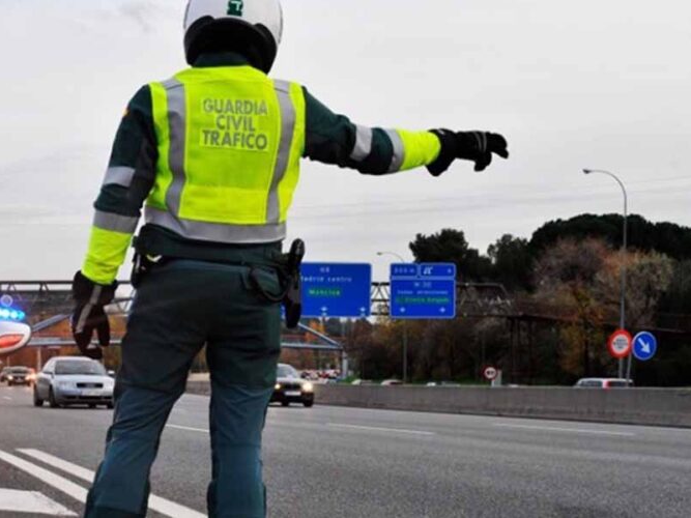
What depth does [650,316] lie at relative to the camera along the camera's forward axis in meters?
73.6

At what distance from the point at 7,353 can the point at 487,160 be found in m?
2.10

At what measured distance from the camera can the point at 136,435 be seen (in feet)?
12.6

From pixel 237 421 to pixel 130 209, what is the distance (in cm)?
75

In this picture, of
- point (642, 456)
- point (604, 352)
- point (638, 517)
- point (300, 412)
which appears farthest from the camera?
point (604, 352)

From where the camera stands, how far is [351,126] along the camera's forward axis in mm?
4223

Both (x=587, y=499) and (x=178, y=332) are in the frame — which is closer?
(x=178, y=332)

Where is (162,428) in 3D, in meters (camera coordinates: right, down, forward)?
(-0.59, 0.54, 3.97)

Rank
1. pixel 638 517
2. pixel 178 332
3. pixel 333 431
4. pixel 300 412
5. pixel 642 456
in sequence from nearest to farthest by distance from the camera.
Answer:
pixel 178 332
pixel 638 517
pixel 642 456
pixel 333 431
pixel 300 412

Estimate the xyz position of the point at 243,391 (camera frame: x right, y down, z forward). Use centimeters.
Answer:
(-32, 42, 396)

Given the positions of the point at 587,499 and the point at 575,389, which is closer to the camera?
the point at 587,499

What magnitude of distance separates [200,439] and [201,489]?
499 centimetres

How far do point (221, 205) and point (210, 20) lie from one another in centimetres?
69

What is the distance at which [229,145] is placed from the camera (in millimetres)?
3968

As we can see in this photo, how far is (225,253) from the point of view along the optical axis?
391 centimetres

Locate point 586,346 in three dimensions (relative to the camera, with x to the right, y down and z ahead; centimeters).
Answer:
(1404, 509, 7182)

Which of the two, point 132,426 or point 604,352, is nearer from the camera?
point 132,426

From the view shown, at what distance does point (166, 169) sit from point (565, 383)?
245ft

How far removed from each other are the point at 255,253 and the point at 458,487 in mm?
4979

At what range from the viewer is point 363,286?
1599 inches

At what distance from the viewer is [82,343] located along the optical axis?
159 inches

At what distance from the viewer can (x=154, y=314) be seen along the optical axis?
12.6 ft

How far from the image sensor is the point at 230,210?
3.94m
